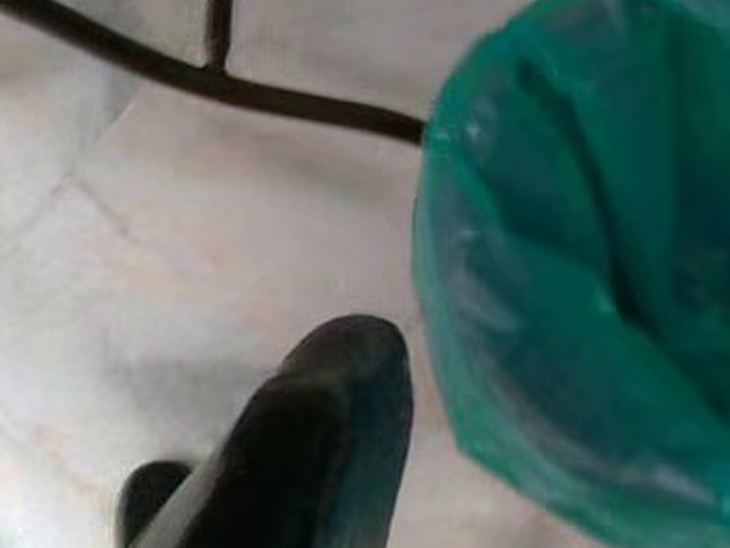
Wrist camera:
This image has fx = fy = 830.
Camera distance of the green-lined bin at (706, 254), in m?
0.553 meters
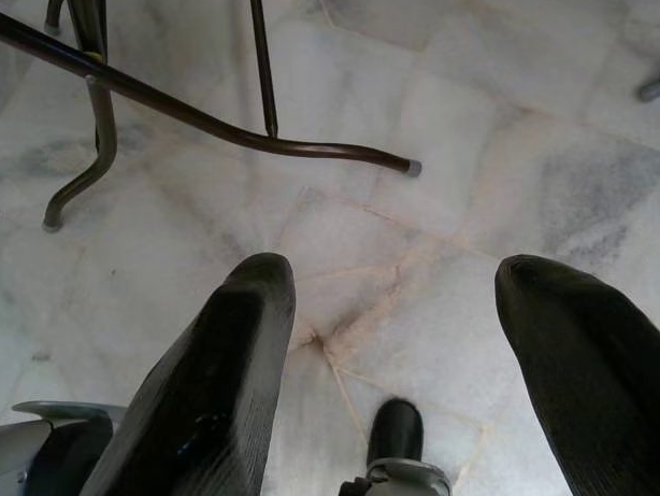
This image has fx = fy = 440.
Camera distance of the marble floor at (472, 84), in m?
0.724 meters
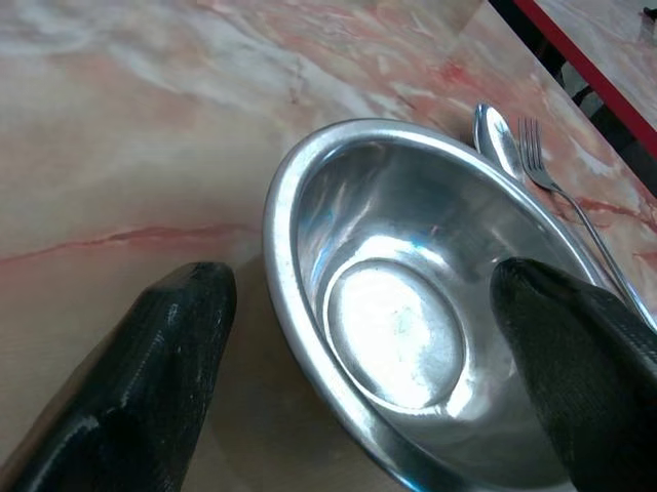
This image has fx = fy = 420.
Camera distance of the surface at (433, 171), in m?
0.146 meters
